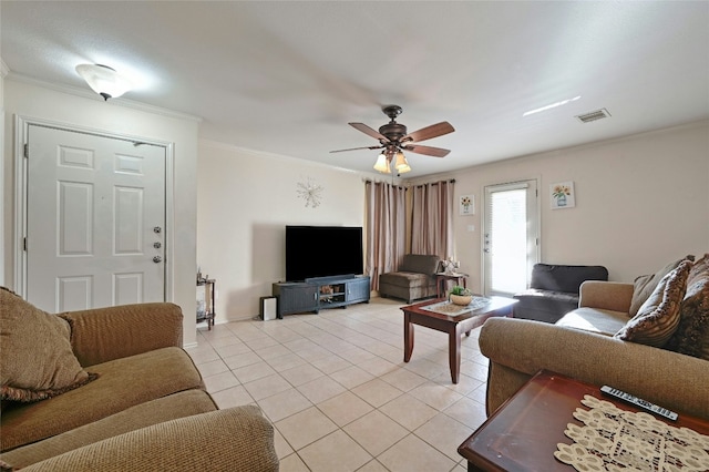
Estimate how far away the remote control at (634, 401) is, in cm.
97.3
